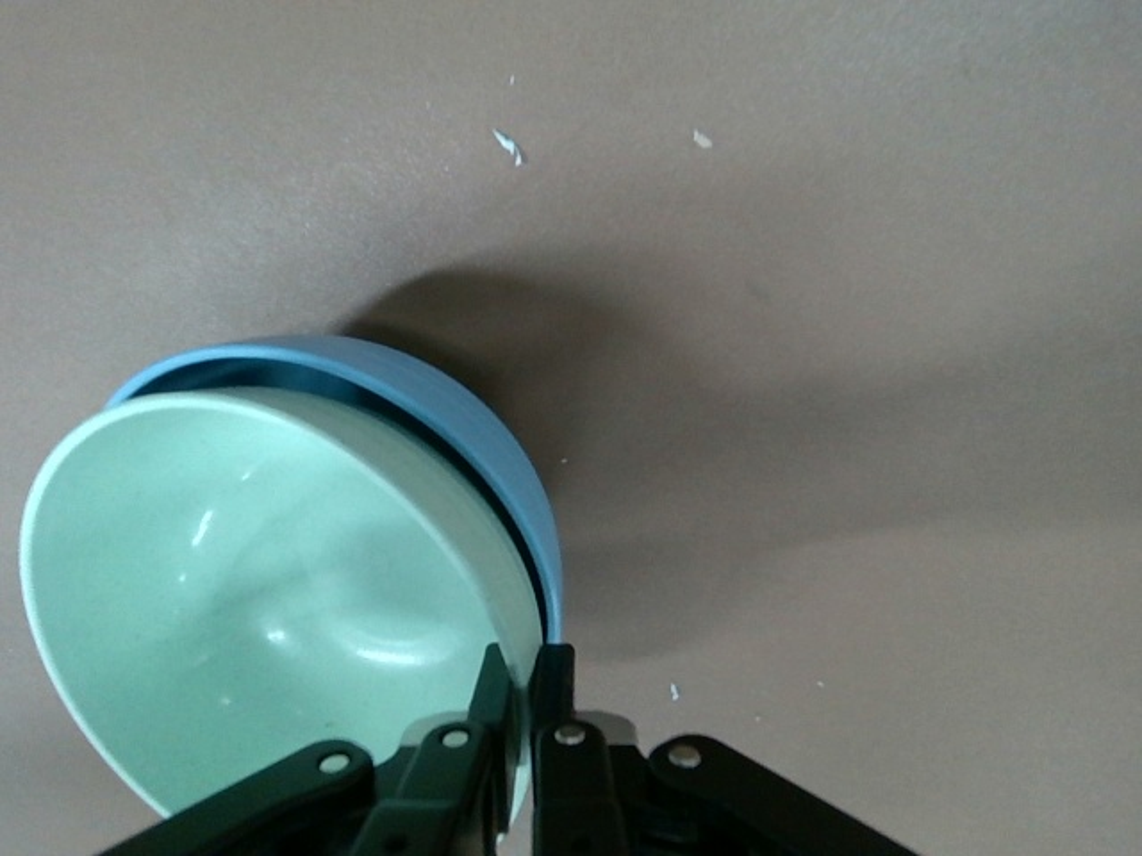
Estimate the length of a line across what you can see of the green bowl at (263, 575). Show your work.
Real span ≈ 11.1 cm
Edge pixels: (34, 636), (497, 519)
Span in pixels = √((497 - 34)² + (636 - 519)²) = 478 px
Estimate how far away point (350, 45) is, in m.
0.17
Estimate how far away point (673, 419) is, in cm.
19.7
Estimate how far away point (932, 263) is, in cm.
16.5
